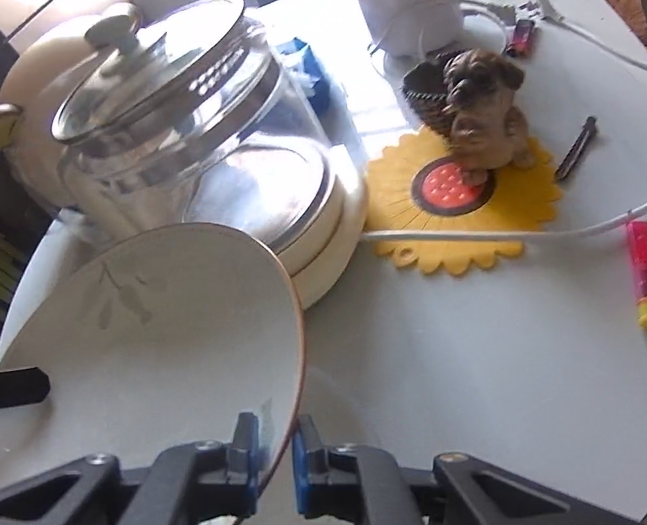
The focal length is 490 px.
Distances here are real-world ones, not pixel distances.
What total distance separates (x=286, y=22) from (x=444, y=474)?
0.829m

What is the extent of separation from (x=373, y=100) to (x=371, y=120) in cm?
3.9

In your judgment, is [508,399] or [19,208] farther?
[19,208]

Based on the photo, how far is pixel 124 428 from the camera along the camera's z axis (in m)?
0.181

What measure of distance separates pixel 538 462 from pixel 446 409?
6.8 cm

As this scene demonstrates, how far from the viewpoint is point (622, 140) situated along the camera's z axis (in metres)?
0.359

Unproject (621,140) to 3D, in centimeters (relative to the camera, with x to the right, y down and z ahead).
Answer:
(25.8, -11.0, 35.9)

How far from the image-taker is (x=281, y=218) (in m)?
0.345

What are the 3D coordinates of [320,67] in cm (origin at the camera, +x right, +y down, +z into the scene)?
(0.0, -24.0, 57.1)

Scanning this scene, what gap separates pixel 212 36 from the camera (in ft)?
0.824

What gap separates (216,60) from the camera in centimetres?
24.9

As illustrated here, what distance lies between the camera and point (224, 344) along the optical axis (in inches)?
7.07

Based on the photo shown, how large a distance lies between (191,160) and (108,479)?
21.5cm

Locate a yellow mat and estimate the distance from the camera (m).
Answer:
(461, 217), 0.372 m

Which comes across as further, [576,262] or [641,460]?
[576,262]

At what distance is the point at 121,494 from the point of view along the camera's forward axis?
0.080m

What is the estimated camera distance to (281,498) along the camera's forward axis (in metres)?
0.251

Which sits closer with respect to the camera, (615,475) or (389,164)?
(615,475)

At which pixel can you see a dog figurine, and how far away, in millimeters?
(484, 104), 323 millimeters
